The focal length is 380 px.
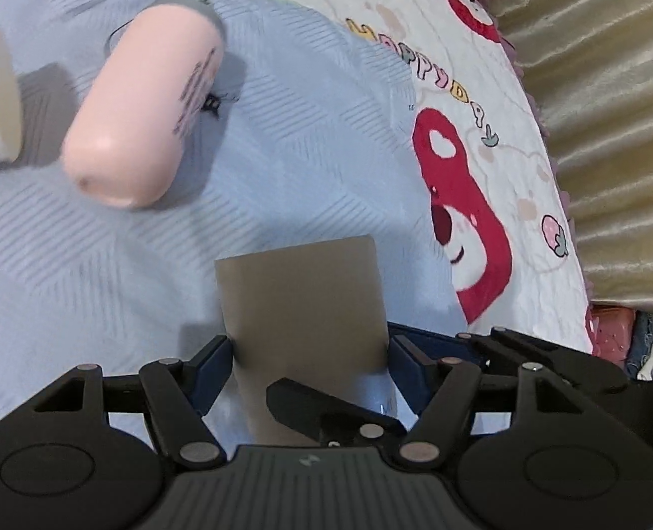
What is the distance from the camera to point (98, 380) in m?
0.080

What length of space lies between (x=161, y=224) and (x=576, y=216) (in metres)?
0.844

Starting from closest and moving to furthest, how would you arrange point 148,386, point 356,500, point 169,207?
point 356,500 < point 148,386 < point 169,207

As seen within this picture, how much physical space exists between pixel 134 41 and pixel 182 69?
32 millimetres

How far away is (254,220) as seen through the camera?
221 mm

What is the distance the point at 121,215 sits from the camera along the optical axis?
0.587 ft

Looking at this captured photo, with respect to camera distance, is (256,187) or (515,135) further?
(515,135)

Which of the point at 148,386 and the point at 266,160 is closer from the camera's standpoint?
the point at 148,386

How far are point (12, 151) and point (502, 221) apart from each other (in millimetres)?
466

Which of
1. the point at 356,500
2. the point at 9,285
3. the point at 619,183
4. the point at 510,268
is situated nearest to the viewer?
the point at 356,500

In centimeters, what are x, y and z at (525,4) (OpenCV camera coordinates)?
(57.7, -72.7, 75.2)

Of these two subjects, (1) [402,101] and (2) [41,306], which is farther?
(1) [402,101]

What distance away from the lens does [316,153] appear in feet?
0.838

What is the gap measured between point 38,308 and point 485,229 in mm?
412

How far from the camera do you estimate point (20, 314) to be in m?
0.141

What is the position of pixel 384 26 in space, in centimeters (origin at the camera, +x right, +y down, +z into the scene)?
(7.1, -27.6, 36.8)

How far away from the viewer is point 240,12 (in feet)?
0.786

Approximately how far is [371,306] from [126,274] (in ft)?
0.413

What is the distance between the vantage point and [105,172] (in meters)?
0.139

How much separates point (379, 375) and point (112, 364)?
13.2 centimetres

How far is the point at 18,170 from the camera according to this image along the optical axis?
0.147 meters

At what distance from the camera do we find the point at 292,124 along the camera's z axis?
24.9 centimetres

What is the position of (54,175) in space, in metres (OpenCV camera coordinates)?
(-0.147, -0.048, 0.160)
